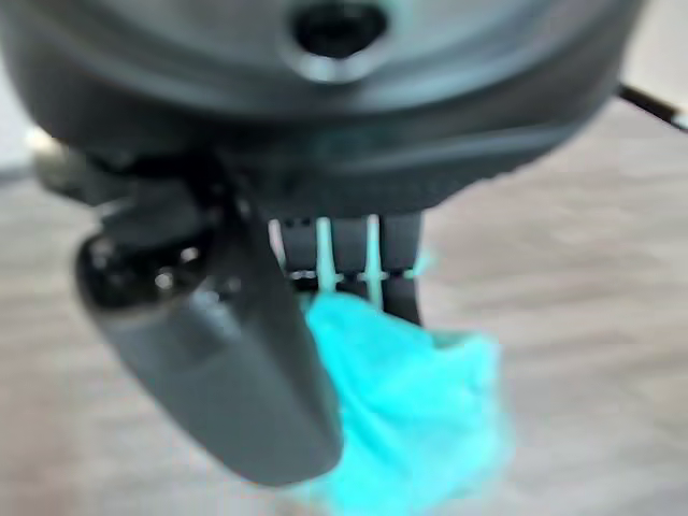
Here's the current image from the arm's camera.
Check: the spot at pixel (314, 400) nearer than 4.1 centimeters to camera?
no
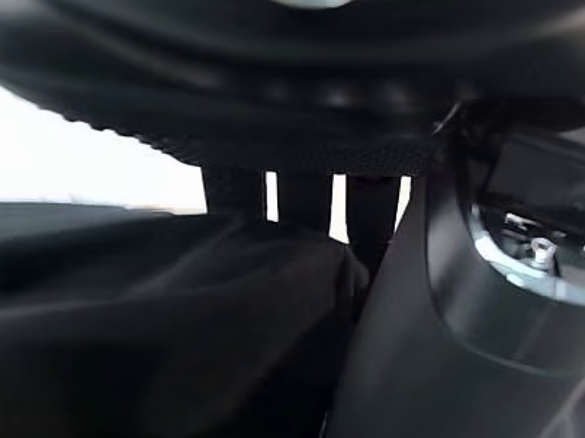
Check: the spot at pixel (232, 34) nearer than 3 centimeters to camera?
no
